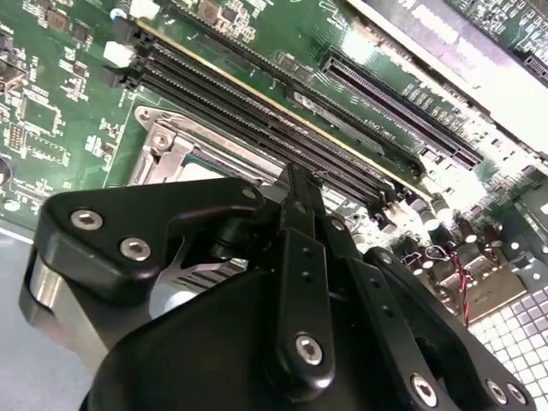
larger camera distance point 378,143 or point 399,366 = point 378,143
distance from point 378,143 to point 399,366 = 11.5 cm
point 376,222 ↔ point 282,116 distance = 7.5 cm
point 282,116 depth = 15.6 cm
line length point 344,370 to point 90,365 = 5.1 cm
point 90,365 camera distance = 6.5 cm
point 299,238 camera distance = 9.6 cm
